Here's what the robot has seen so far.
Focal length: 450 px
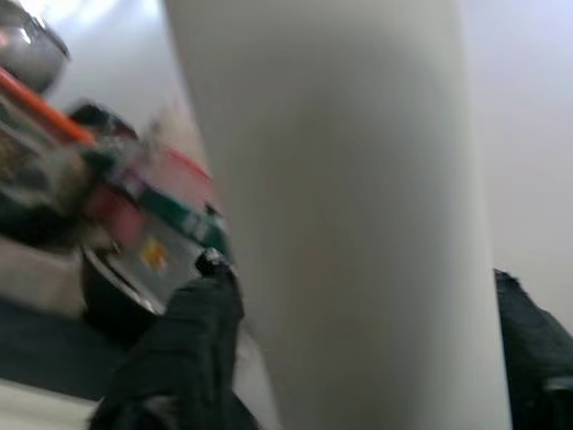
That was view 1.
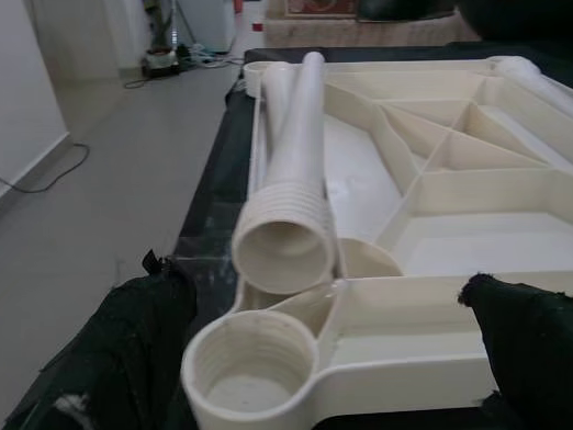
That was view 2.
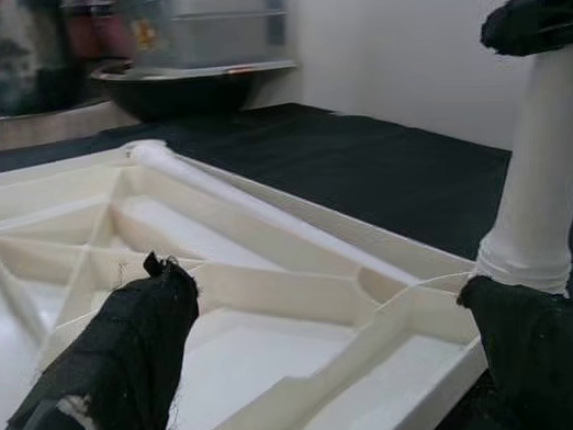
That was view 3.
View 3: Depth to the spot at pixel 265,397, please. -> 193 millimeters
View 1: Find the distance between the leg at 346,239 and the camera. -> 60 millimeters
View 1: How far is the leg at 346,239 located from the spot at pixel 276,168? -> 14 millimeters
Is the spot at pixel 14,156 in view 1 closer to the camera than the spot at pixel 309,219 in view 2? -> no
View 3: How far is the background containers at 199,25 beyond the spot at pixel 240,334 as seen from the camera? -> 560 millimeters
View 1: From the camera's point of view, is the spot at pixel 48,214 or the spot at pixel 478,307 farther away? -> the spot at pixel 48,214
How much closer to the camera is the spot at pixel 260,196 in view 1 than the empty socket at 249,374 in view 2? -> 124 millimeters
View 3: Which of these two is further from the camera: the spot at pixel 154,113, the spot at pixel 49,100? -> the spot at pixel 49,100
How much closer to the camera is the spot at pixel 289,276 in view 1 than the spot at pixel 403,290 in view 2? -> 146 millimeters
